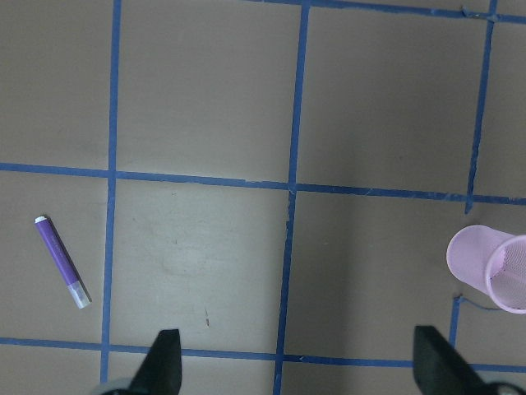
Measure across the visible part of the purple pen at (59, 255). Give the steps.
Actual size ≈ 13.4 cm
Edge pixels: (39, 216), (85, 305)
Size in the image = √((85 - 39)² + (305 - 216)²) = 100 px
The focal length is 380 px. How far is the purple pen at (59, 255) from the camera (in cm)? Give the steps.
Distance from the camera = focal length · actual size / size in the image = 380 · 13.4 / 100 = 50.9 cm
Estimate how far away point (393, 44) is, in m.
0.496
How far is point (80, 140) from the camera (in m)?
0.501
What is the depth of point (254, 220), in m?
0.514
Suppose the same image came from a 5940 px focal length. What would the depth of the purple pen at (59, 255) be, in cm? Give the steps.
Distance from the camera = focal length · actual size / size in the image = 5940 · 13.4 / 100 = 796.0 cm
